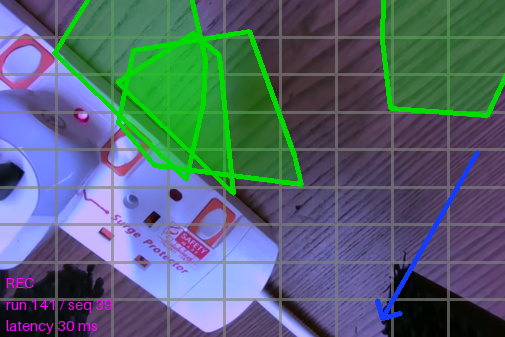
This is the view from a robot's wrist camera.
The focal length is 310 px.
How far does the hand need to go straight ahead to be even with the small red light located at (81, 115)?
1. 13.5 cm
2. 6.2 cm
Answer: 2
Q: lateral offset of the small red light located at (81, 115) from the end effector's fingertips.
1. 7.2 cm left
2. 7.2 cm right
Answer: 1
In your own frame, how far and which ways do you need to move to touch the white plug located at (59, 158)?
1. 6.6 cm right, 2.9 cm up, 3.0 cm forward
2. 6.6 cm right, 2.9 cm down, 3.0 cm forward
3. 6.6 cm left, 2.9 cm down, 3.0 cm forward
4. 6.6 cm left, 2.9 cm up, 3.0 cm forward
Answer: 4
